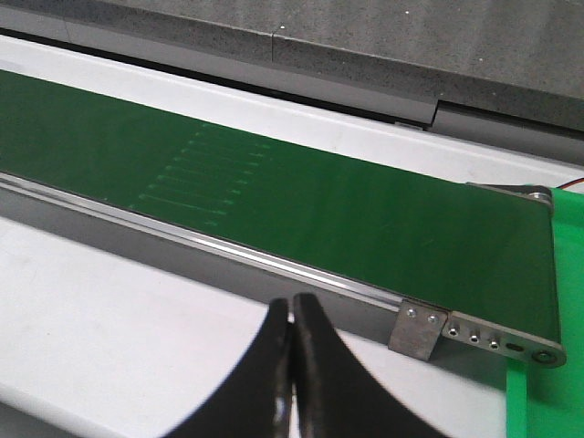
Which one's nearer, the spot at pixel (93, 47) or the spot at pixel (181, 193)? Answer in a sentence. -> The closer one is the spot at pixel (181, 193).
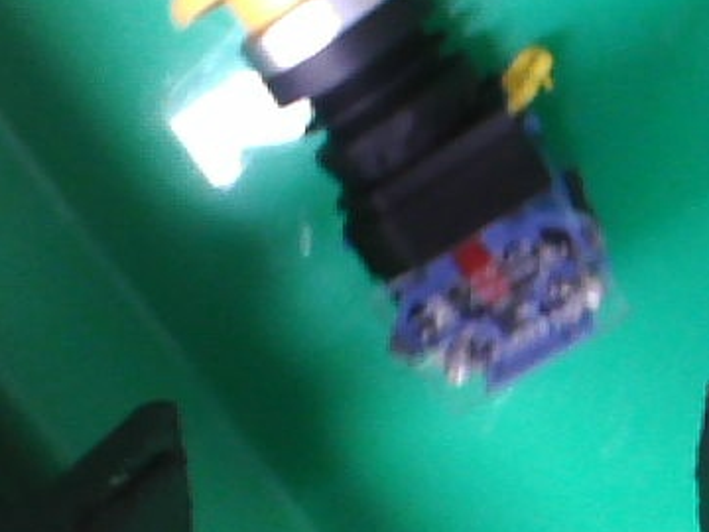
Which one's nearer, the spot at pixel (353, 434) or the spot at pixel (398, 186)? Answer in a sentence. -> The closer one is the spot at pixel (398, 186).
